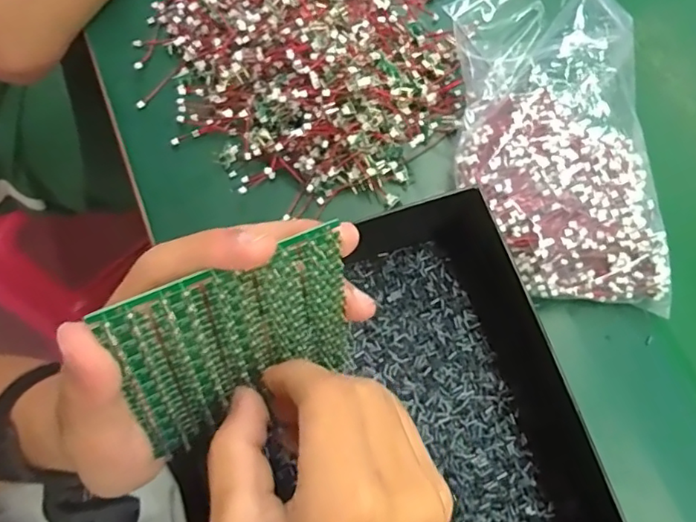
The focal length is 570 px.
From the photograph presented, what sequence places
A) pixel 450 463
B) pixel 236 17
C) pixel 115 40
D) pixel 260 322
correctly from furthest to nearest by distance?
pixel 115 40
pixel 236 17
pixel 450 463
pixel 260 322

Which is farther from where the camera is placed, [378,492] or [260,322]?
[260,322]

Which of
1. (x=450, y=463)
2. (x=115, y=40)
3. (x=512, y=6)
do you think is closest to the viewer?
(x=450, y=463)

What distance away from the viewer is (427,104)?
0.42m

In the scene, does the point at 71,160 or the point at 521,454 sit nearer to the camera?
the point at 521,454

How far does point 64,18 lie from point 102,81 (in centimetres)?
5.3

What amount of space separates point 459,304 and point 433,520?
183 mm

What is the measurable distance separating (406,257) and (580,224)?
11.2cm

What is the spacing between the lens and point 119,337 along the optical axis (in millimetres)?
188

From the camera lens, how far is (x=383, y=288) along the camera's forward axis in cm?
34.7

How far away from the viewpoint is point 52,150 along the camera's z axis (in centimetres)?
59.1

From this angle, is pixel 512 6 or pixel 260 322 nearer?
pixel 260 322

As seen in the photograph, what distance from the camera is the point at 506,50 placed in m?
0.39

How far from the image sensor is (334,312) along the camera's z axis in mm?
237

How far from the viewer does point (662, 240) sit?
13.70 inches

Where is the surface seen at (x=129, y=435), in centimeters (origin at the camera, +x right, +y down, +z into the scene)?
(-7.8, 6.3, 21.0)

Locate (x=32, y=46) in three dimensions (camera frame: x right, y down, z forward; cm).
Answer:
(-23.8, -16.3, 44.9)

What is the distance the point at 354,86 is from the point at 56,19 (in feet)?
0.79

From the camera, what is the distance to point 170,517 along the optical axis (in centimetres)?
46.6

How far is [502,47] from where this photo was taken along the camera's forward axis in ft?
1.27

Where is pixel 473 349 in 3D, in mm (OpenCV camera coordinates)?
(74, 52, 328)

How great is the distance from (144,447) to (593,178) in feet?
0.97

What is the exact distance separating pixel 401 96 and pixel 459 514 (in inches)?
10.91
